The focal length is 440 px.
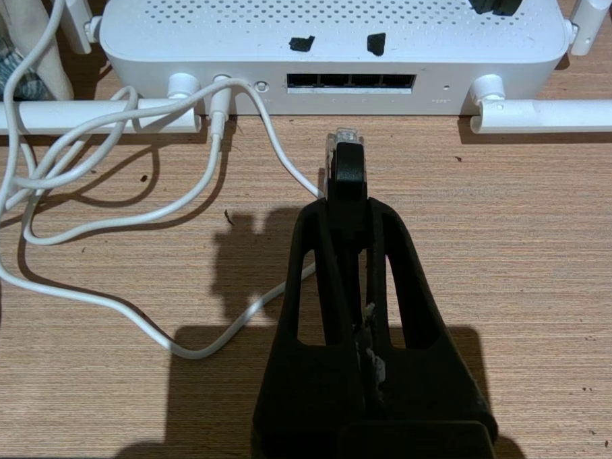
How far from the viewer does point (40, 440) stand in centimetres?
14.2

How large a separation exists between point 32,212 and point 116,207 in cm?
3.4

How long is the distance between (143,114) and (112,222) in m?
0.040

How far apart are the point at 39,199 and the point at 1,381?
75 mm

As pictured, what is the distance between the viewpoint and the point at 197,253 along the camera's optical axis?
17.5cm

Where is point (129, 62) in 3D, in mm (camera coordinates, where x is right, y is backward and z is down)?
(-71, -179, -68)

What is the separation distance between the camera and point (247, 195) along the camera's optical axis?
187 mm

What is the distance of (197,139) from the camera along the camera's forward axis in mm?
202

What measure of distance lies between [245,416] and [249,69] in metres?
0.133

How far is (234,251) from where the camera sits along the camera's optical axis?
0.175 metres

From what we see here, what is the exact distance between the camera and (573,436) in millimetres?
144

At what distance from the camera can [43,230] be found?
182 mm

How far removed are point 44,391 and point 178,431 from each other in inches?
1.94

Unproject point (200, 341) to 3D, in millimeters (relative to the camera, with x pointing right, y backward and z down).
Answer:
(-38, -160, 41)

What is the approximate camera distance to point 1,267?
157 millimetres

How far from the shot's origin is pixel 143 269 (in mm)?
173

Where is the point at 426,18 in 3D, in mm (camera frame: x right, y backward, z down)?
(51, -186, -89)

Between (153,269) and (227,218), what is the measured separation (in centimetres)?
3.5
